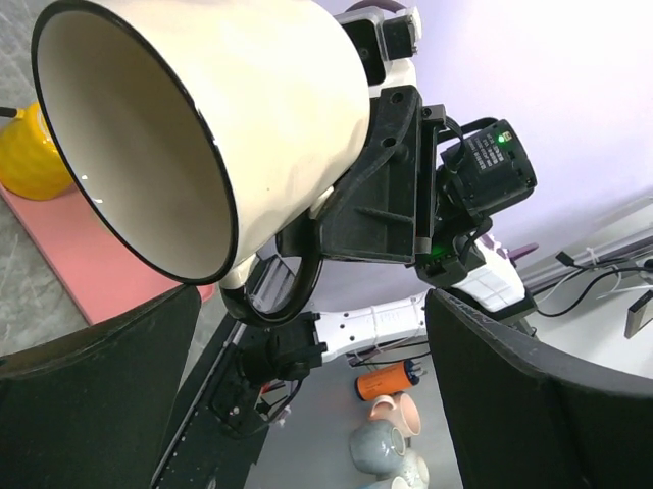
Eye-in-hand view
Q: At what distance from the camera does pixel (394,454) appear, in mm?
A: Depth: 755 mm.
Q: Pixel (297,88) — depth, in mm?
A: Roughly 125 mm.
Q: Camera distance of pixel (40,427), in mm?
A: It's about 69 mm away.
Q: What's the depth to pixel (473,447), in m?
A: The camera is 0.098 m from pixel (473,447).
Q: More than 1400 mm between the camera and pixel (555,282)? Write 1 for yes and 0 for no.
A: 0
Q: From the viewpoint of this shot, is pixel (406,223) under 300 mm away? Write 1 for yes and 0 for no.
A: 1
